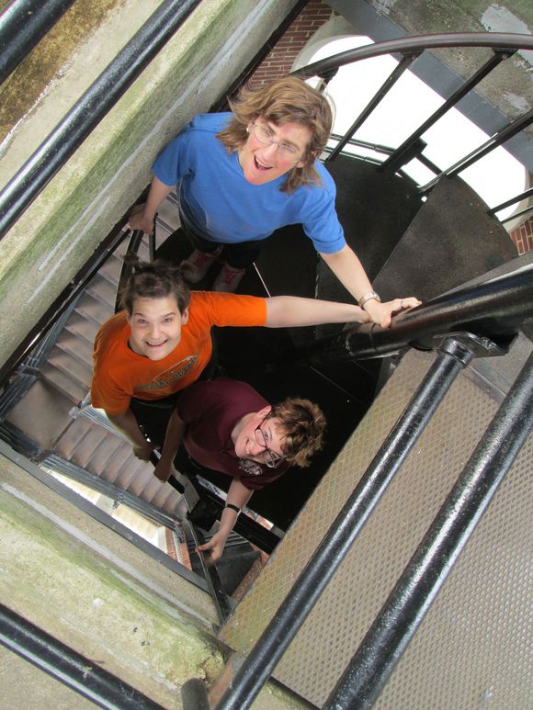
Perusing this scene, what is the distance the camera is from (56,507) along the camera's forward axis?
164cm

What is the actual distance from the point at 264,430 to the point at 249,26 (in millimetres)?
1878

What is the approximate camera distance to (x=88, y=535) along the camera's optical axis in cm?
156

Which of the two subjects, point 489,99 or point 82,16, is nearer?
point 82,16

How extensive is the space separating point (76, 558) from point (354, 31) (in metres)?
8.70

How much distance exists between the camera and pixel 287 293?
391 cm

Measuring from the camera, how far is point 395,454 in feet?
3.52

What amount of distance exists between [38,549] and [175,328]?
1.04 meters

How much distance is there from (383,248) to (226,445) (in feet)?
8.84

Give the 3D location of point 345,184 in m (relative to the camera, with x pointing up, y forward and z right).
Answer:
(1.43, 4.41, 0.66)

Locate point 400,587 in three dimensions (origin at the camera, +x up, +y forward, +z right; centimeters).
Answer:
(-36, 82, 21)

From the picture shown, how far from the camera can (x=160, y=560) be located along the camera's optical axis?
2.11m

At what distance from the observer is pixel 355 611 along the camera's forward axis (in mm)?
1648

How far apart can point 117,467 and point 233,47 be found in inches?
257

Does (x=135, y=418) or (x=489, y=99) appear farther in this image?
(x=489, y=99)

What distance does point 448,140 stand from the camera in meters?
8.51

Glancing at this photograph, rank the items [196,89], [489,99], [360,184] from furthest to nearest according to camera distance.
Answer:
[360,184] → [489,99] → [196,89]

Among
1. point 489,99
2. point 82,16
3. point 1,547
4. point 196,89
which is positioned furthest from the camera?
point 489,99

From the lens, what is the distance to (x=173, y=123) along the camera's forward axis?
7.07 ft

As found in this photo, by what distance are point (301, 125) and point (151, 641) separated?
1599 mm

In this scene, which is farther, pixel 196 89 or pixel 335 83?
pixel 335 83

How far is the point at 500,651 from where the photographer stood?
1.64 metres

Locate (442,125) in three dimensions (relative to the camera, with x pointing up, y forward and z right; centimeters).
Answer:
(364, 838, 279)
